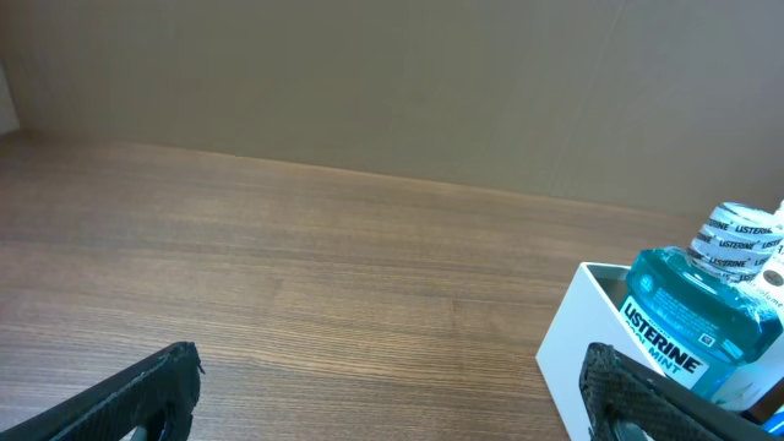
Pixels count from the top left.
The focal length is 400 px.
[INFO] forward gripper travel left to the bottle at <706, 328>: 9.7 cm
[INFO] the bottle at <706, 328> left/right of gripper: Right
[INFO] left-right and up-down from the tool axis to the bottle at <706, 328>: Right: 17.2 cm, then down: 7.5 cm
